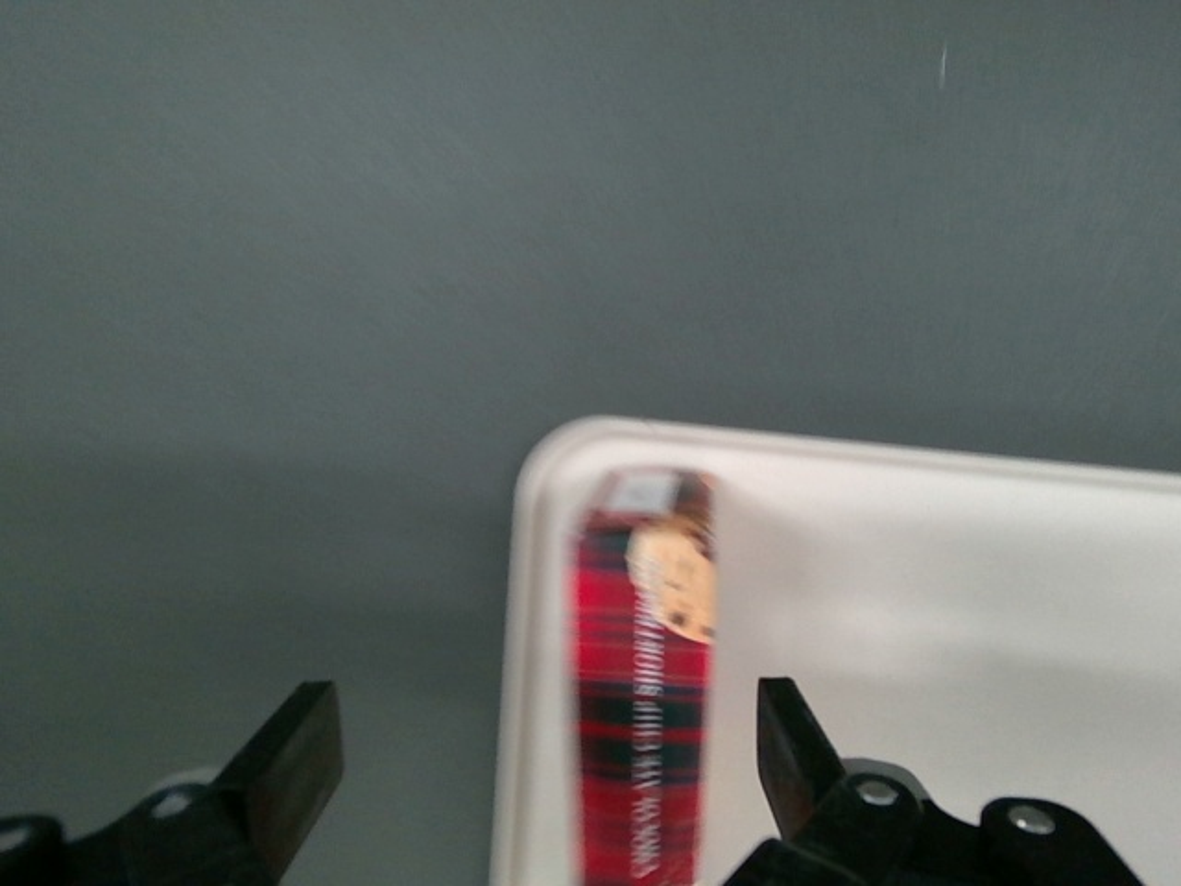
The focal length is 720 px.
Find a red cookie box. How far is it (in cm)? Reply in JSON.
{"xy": [643, 720], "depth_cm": 17.2}
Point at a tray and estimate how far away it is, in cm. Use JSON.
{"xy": [960, 589], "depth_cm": 23.4}
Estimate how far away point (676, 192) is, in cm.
22.9
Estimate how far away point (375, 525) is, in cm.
25.4
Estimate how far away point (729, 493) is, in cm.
23.8
